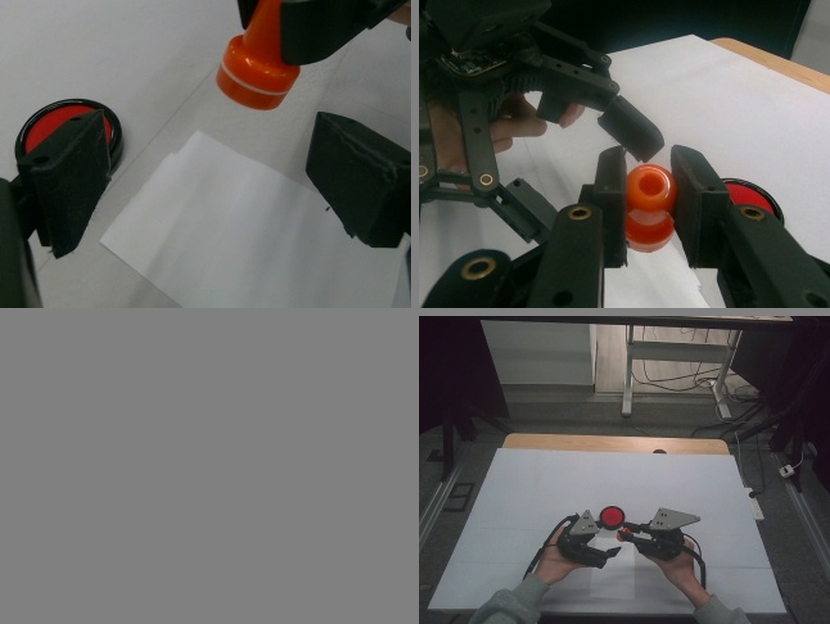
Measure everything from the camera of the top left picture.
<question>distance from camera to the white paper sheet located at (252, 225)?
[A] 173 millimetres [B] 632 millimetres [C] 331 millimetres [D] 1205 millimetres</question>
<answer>A</answer>
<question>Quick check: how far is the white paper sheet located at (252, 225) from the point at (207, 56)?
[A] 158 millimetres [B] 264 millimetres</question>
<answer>A</answer>
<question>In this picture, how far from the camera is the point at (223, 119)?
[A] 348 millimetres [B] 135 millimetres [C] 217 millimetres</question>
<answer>C</answer>
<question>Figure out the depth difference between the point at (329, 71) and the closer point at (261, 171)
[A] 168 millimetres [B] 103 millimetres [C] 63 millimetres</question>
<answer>C</answer>
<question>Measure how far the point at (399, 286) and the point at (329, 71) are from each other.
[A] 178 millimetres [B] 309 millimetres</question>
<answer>A</answer>
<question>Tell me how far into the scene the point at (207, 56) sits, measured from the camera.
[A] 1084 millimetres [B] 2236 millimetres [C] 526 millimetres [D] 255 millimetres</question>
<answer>D</answer>
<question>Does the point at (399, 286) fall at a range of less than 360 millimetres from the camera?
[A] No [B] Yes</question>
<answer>B</answer>
